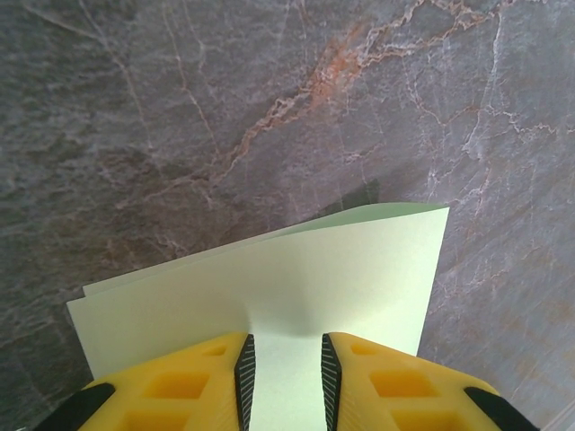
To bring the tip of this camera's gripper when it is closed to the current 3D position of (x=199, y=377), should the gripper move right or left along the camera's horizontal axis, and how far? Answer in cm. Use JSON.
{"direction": "left", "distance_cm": 1.8}

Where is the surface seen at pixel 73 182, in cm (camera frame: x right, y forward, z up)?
(-3.5, 5.9, 0.6)

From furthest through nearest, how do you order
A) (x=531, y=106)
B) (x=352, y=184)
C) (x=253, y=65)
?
(x=531, y=106) > (x=352, y=184) > (x=253, y=65)

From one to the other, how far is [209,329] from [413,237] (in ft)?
0.201

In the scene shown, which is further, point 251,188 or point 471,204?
point 471,204

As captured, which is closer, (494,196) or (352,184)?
(352,184)

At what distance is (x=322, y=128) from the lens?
0.082m

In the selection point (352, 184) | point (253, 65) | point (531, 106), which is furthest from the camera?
point (531, 106)

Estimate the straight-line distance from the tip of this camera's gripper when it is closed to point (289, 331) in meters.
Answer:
0.005

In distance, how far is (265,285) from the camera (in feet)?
0.286

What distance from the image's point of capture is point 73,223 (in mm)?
61

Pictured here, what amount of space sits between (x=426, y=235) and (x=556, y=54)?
8.7cm

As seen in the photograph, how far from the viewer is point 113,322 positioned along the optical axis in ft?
0.233

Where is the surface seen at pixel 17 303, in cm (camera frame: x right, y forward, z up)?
(-4.6, 6.1, -1.5)

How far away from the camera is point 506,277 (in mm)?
178

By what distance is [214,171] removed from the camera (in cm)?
7.1

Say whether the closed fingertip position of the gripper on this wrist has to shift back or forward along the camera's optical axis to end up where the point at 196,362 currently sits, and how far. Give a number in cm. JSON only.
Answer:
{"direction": "back", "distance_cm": 2.1}

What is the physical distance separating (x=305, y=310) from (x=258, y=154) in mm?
46

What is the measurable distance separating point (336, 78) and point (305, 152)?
1.8 cm

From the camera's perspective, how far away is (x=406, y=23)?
0.084 metres

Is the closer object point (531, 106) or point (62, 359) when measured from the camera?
point (62, 359)

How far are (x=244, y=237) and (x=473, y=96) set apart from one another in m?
0.084

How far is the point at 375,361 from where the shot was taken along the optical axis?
0.072 metres

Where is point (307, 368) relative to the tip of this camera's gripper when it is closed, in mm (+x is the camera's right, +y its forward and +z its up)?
(6, 15, -12)

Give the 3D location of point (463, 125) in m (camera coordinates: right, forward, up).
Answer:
(0.057, 0.111, 0.029)

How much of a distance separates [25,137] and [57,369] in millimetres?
45

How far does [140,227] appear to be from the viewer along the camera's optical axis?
0.068 metres
